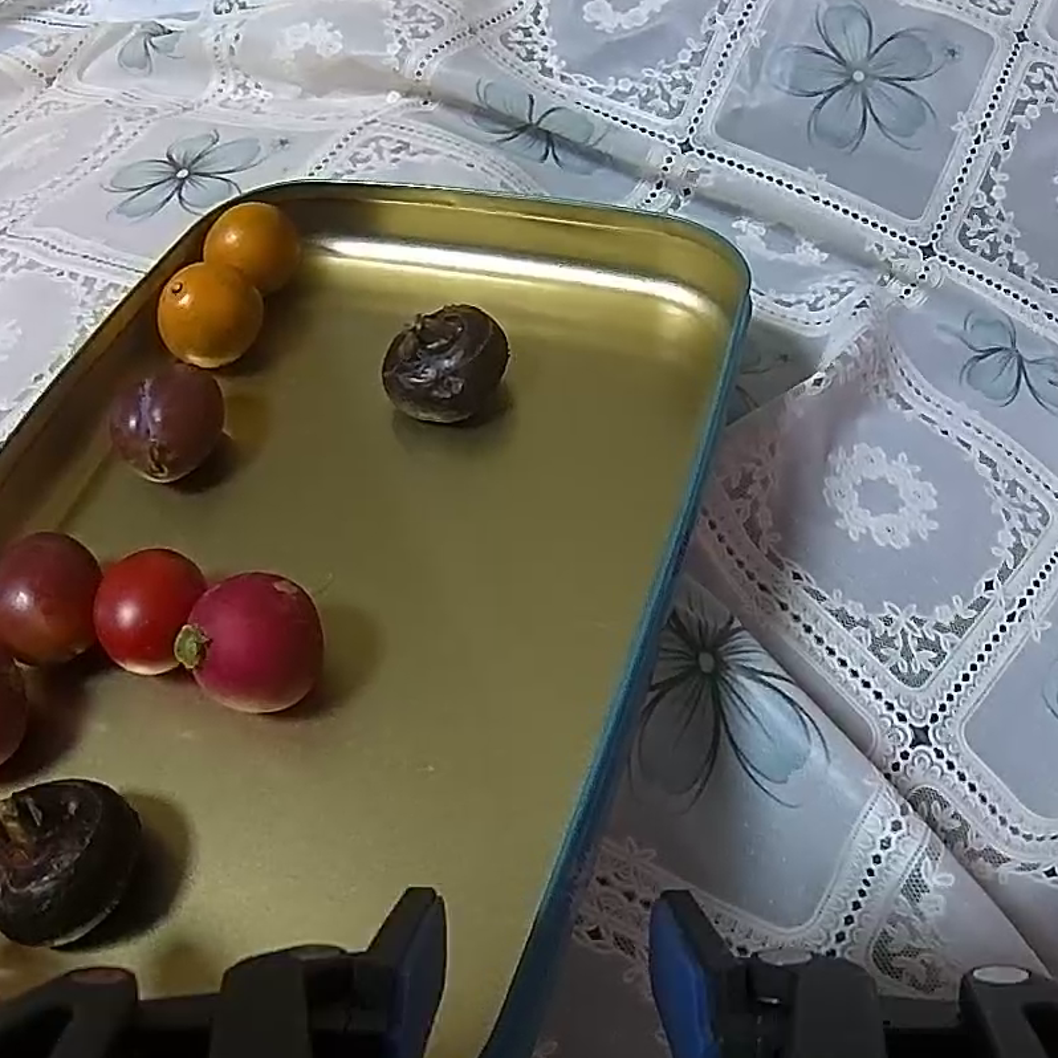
farther object (the dark brown fruit at (443, 373) | the dark red round fruit at (147, 594)):
The dark brown fruit.
the dark brown fruit at (443, 373) width, estimated:
1.6 inches.
the small orange fruit at (207, 306) z-depth:
12.3 inches.
the gold tray at (487, 570) distance to camera:
11.2 inches.
